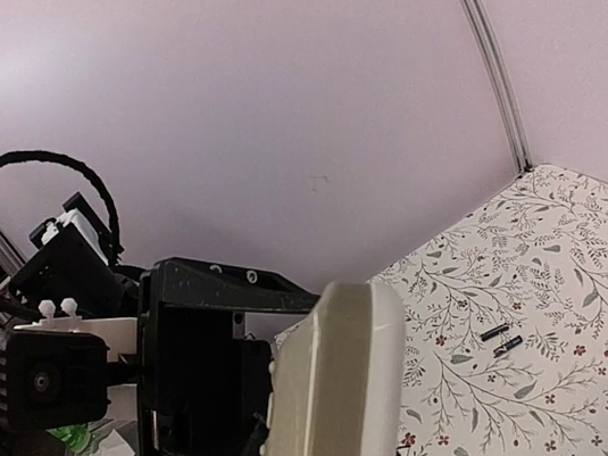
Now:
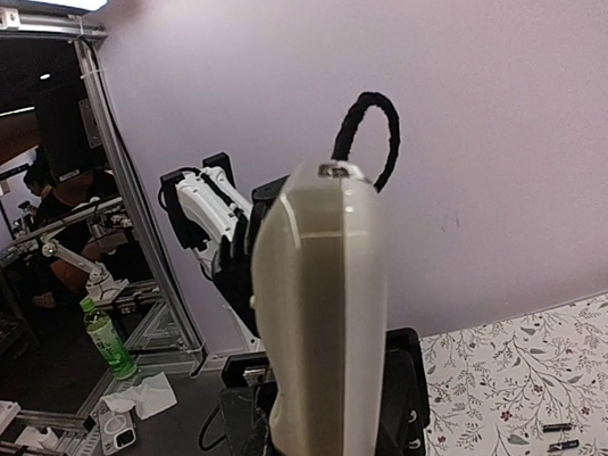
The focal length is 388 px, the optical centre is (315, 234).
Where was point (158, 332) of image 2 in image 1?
hidden
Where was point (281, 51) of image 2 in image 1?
[104, 78]
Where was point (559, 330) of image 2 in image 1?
[464, 242]
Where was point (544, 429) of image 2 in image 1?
[483, 338]
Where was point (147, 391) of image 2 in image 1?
[105, 454]
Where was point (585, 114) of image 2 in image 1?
[417, 34]
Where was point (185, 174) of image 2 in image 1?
[47, 226]
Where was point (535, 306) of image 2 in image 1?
[434, 230]
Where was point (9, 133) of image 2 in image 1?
out of view
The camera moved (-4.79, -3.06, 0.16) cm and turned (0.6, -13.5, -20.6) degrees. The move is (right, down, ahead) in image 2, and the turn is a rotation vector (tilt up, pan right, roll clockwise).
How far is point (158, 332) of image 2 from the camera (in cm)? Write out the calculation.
In image 1: hidden, so can't triangulate
Estimated depth ≈ 99.9 cm
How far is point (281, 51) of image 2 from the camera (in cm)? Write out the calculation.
In image 1: (104, 78)
Lens distortion: too large to triangulate
Estimated depth ≈ 59.6 cm
